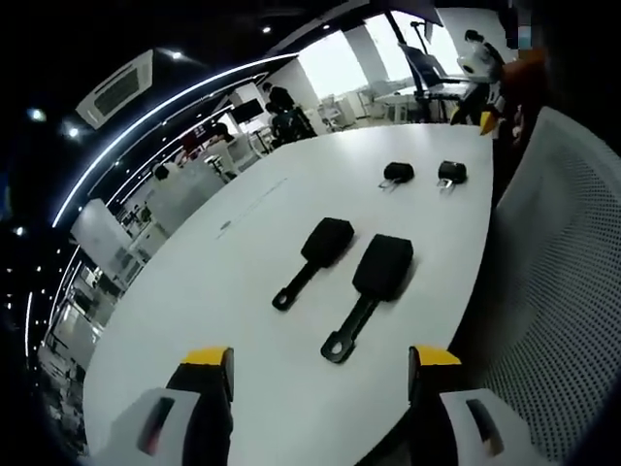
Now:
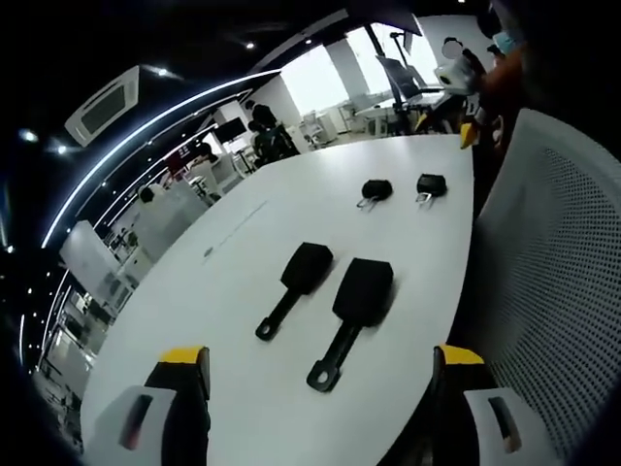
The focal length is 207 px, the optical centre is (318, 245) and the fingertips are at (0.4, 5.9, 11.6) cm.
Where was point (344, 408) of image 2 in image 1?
[357, 380]
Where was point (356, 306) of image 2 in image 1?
[375, 280]
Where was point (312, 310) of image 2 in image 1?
[331, 282]
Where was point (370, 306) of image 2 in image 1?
[389, 281]
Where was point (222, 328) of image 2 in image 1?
[239, 300]
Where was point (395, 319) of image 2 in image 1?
[413, 296]
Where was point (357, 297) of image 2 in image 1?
[377, 271]
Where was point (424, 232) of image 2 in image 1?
[444, 215]
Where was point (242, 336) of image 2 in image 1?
[258, 306]
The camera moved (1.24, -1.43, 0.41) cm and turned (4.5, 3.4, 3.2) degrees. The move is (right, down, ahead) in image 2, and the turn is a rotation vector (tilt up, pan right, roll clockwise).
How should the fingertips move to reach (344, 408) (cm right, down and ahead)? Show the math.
Same point in image 1: (357, 380)
Lens distortion: too large to triangulate
Depth ≈ 15.5 cm
Right of the camera ≈ 2.6 cm
Down from the camera ≈ 15.9 cm
Offset = (right, down, depth) - fingertips = (2.6, 15.9, 15.5) - (0.4, 5.9, 11.6) = (2.2, 10.0, 3.9) cm
Is that point where the fingertips would close? no
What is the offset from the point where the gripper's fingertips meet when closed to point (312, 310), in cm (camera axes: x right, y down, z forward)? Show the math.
Same point in image 1: (331, 282)
Lens distortion: too large to triangulate
Depth ≈ 26.3 cm
Right of the camera ≈ -0.8 cm
Down from the camera ≈ 8.5 cm
Offset = (right, down, depth) - fingertips = (-0.8, 8.5, 26.3) - (0.4, 5.9, 11.6) = (-1.2, 2.6, 14.7) cm
Is that point where the fingertips would close? no
